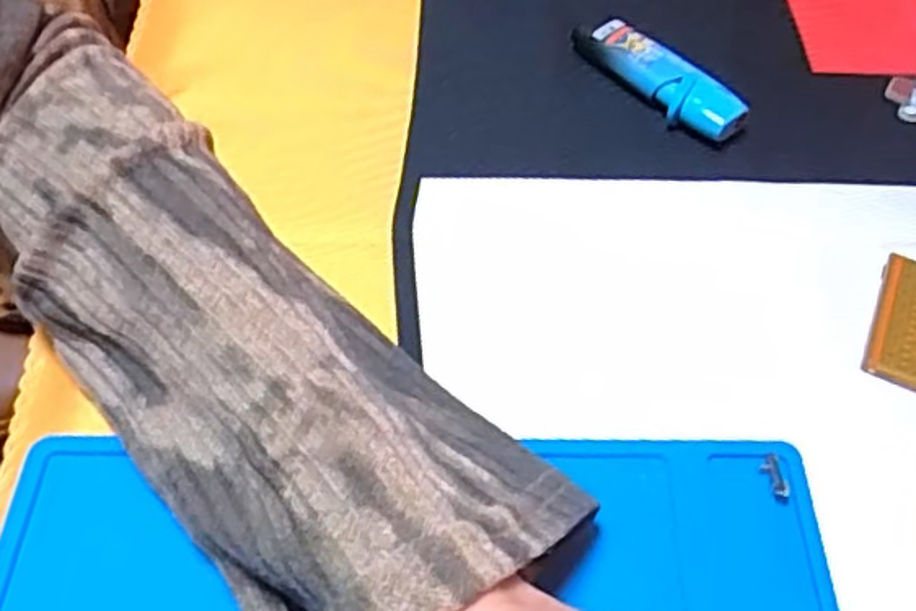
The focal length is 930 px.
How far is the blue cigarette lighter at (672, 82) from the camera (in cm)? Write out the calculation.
Opposite edges: (580, 28), (735, 135)
Real size ≈ 7.8 cm
Size in pixels = √((735 - 580)² + (135 - 28)²) = 188 px
Distance = focal length × real size / size in pixels = 930 × 7.8 / 188 = 38.6 cm
